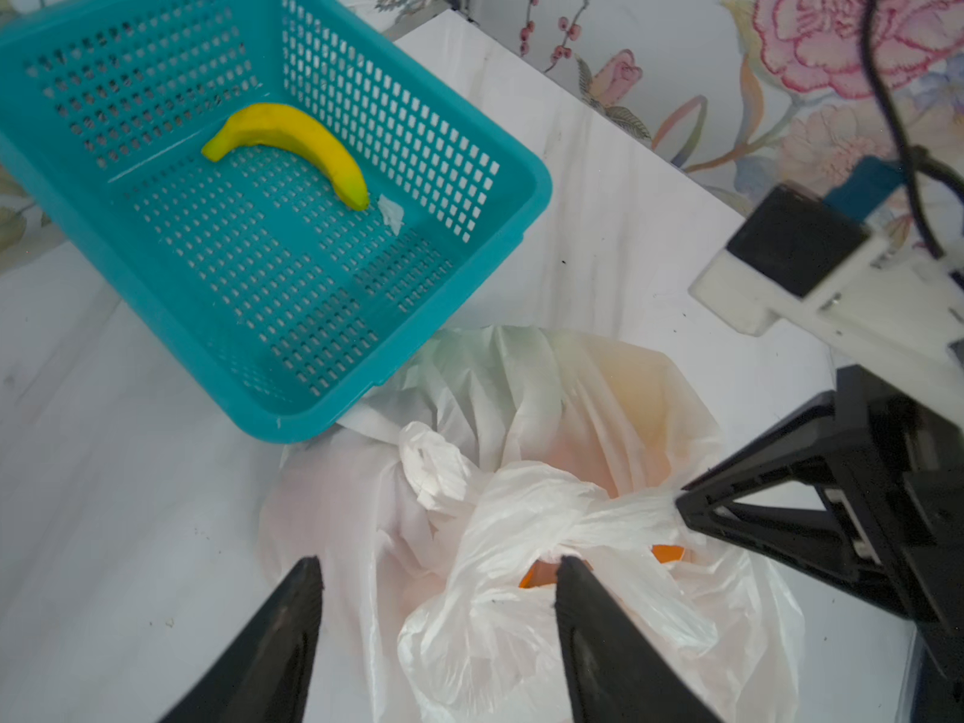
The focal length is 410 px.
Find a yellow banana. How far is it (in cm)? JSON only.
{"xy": [271, 124], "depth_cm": 37.5}
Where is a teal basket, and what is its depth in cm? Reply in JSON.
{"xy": [283, 292], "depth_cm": 34.6}
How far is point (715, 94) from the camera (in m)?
0.47
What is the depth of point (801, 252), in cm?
13.6
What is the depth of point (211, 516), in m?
0.28
